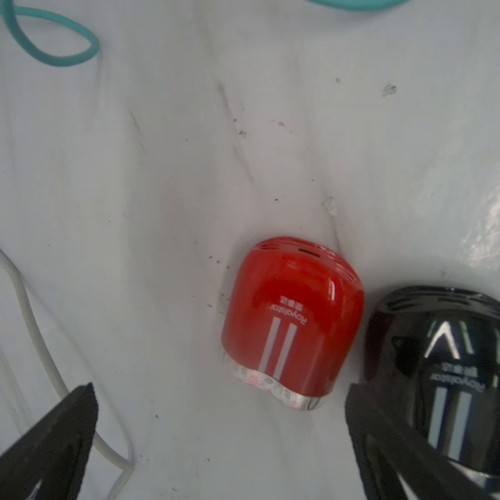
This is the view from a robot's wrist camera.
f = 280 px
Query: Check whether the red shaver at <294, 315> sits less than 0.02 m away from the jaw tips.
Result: no
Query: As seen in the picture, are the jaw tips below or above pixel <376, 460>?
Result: above
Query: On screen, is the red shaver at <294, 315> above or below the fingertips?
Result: above
